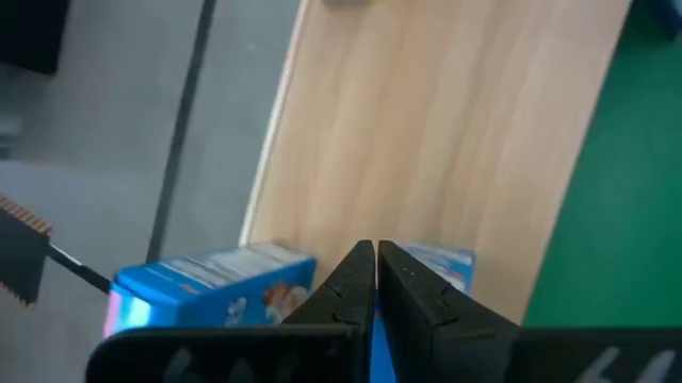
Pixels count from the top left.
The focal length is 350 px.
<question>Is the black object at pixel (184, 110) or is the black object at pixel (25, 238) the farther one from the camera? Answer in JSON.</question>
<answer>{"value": "black object at pixel (25, 238)"}</answer>
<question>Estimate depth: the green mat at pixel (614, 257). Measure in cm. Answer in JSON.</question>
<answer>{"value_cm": 21.4}</answer>
